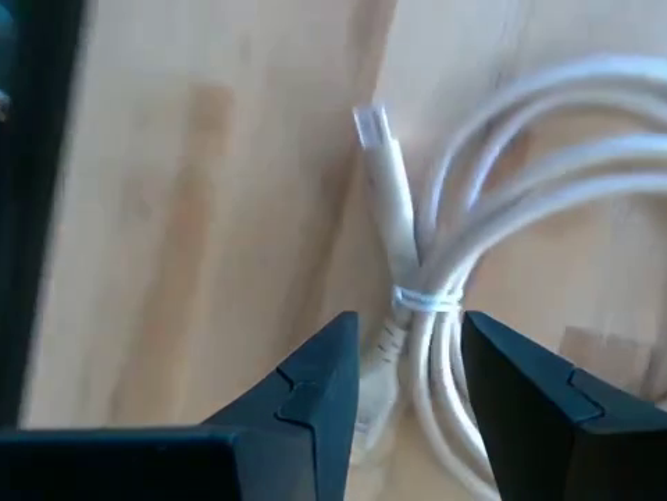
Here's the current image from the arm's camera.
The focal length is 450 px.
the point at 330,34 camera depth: 14.5 cm
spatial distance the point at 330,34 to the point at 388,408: 12.8 cm
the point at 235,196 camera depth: 15.5 cm
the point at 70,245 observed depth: 16.2 cm
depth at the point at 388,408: 15.9 cm
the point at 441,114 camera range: 14.6 cm
